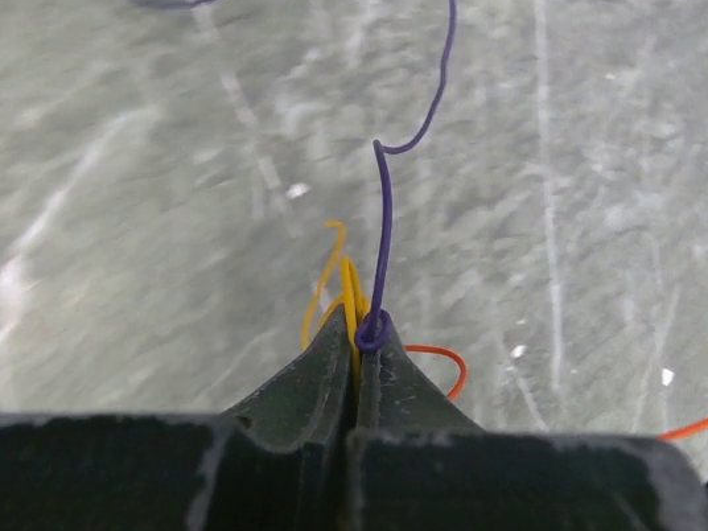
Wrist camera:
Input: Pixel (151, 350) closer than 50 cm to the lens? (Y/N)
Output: Y.
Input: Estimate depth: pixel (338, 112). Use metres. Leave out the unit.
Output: 0.275
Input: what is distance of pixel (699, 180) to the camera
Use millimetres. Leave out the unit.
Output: 344
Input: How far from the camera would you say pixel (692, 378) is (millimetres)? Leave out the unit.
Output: 336
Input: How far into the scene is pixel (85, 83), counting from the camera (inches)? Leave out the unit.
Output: 9.5
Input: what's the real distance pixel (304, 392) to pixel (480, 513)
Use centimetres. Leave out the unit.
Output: 6.1
